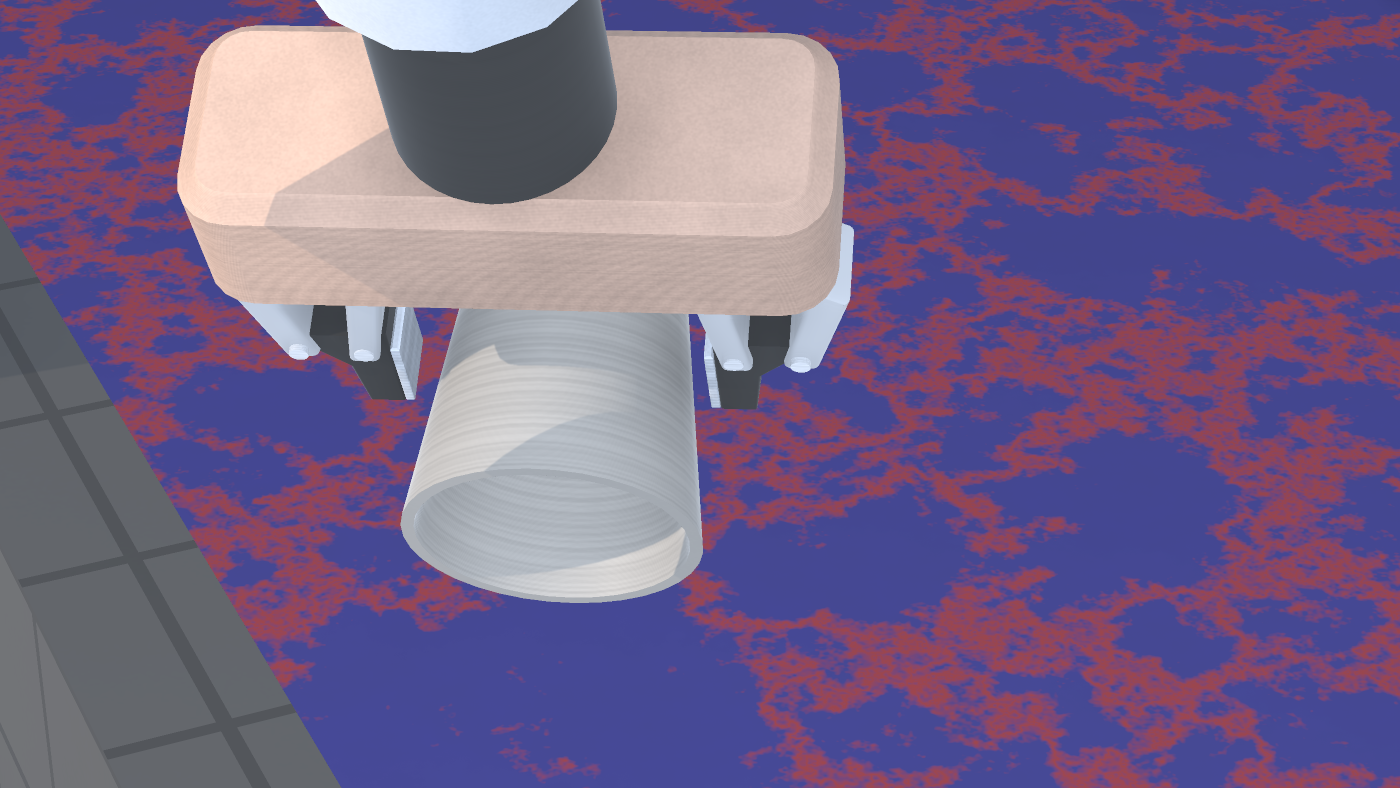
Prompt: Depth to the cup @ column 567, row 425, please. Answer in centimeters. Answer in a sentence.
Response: It's about 70 cm away.

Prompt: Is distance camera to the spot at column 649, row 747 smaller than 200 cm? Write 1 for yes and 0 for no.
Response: 0

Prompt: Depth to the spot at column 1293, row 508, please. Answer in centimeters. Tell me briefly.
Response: Looks like 281 cm.

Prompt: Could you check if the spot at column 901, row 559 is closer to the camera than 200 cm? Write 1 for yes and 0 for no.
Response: 0

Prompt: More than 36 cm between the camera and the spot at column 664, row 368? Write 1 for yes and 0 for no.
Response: 1

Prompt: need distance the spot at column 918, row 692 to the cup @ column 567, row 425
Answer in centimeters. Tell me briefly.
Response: Around 189 cm.

